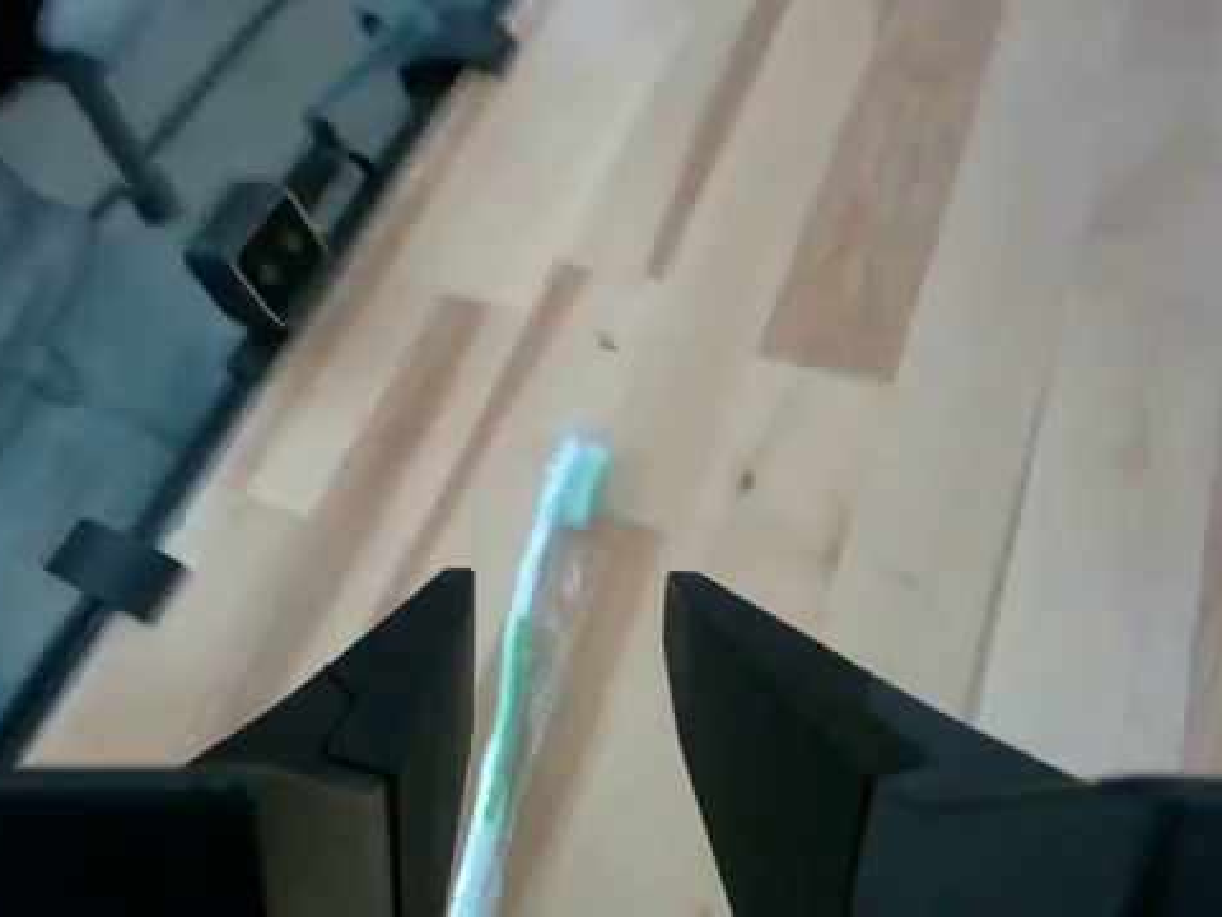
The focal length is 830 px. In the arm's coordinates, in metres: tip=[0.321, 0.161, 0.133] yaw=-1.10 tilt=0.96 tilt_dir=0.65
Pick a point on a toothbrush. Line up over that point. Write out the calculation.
Toothbrush: pixel (528, 579)
Spot straight below the gripper: (662, 804)
Error right in the picture ≈ -0.035 m
Error up in the picture ≈ 0.070 m
Picture right, in the arm's axes = (cos(yaw), sin(yaw)) = (cos(-1.10), sin(-1.10)) = (0.454, -0.891)
Picture up, in the arm's axes = (-sin(yaw), cos(yaw)) = (0.891, 0.454)
Move = error right · picture right + error up · picture up = -0.035 · (0.454, -0.891) + 0.070 · (0.891, 0.454) = (0.046, 0.063) m
Target = tip + move = (0.321, 0.161) + (0.046, 0.063) = (0.367, 0.224) m
Length of the move = √(0.046² + 0.063²) = 0.078 m
Lined up to begin with (within 0.02 m)? 0.078 ≥ 0.02, so no
